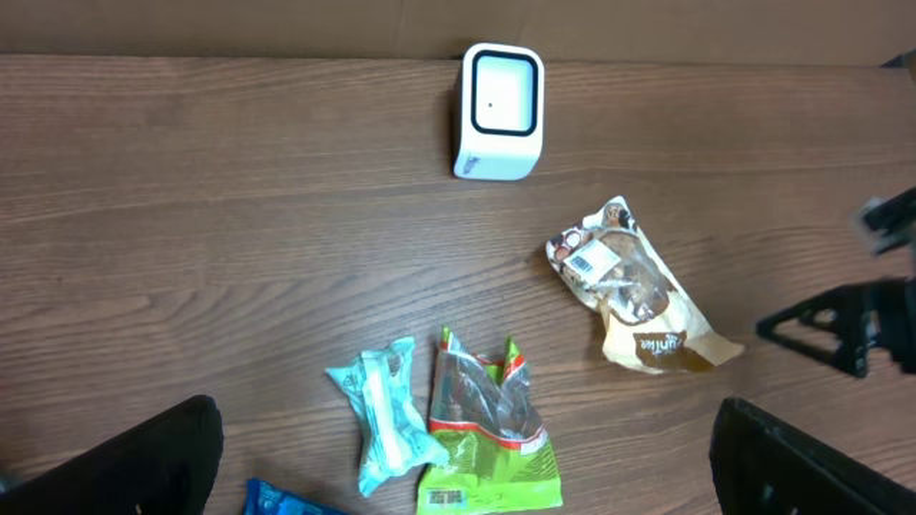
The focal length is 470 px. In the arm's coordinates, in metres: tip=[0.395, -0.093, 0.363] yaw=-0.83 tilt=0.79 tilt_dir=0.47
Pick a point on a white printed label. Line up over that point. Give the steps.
White printed label: at (593, 259)
Going straight down, the gripper lands at: (358, 403)
Error right in the image: about 0.234 m
Error up in the image: about 0.149 m
Image right, in the arm's axes = (cos(yaw), sin(yaw)) = (cos(-0.83), sin(-0.83)) = (0.675, -0.738)
Image up, in the arm's axes = (-sin(yaw), cos(yaw)) = (0.738, 0.675)
Move = error right * image right + error up * image up = 0.234 * (0.675, -0.738) + 0.149 * (0.738, 0.675) = (0.268, -0.072) m
Target = tip + move = (0.395, -0.093) + (0.268, -0.072) = (0.663, -0.165) m
Distance to move = sqrt(0.268^2 + (-0.072)^2) = 0.278 m
Already lined up (within 0.02 m)? 0.278 >= 0.02, so no
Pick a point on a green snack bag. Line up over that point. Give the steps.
Green snack bag: at (497, 477)
Going straight down, the gripper lands at: (358, 403)
Error right in the image: about 0.128 m
Error up in the image: about -0.064 m
Image right, in the arm's axes = (cos(yaw), sin(yaw)) = (cos(-0.83), sin(-0.83)) = (0.675, -0.738)
Image up, in the arm's axes = (-sin(yaw), cos(yaw)) = (0.738, 0.675)
Move = error right * image right + error up * image up = 0.128 * (0.675, -0.738) + (-0.064) * (0.738, 0.675) = (0.039, -0.138) m
Target = tip + move = (0.395, -0.093) + (0.039, -0.138) = (0.434, -0.231) m
Distance to move = sqrt(0.039^2 + (-0.138)^2) = 0.143 m
Already lined up (within 0.02 m)? 0.143 >= 0.02, so no
